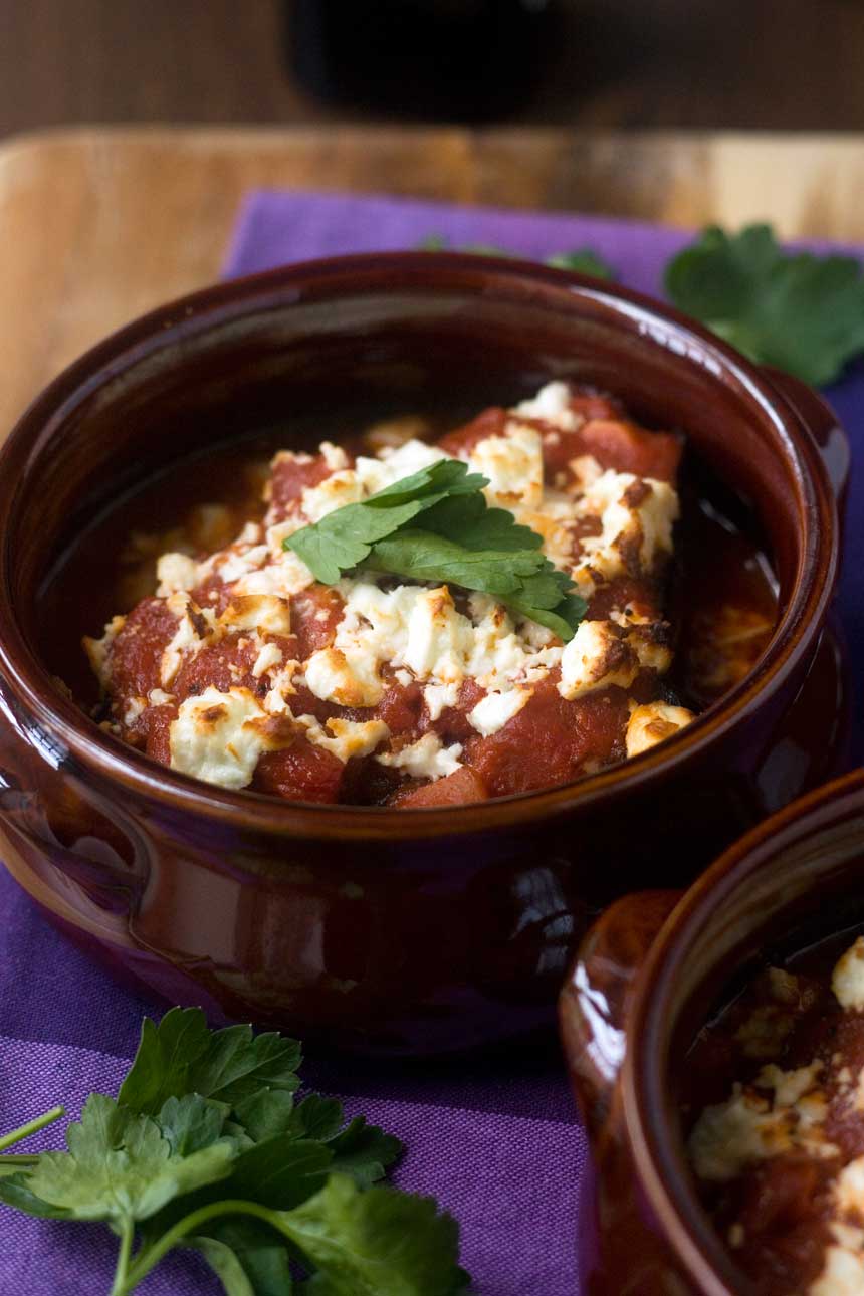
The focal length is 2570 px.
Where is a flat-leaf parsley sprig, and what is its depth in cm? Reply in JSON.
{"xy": [443, 545], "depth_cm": 40.7}
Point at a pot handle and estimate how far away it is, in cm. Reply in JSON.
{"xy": [605, 997], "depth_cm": 33.8}
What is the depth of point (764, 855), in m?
0.35
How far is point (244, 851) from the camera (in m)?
0.36
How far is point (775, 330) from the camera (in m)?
0.53
